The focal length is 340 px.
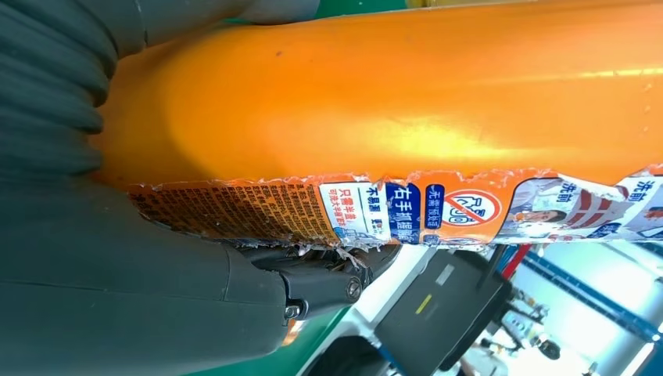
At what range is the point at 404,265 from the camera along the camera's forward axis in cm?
79.9
